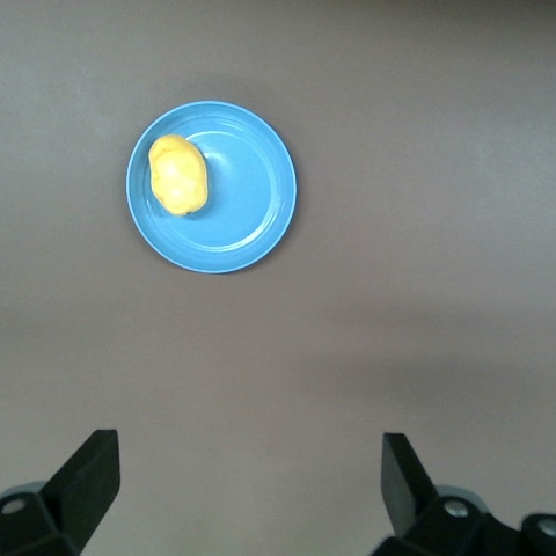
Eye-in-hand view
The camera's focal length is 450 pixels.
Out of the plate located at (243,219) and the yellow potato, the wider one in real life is the plate.
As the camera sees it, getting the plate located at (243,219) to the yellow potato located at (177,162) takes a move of 68 mm to the left, 55 mm up and 58 mm back.
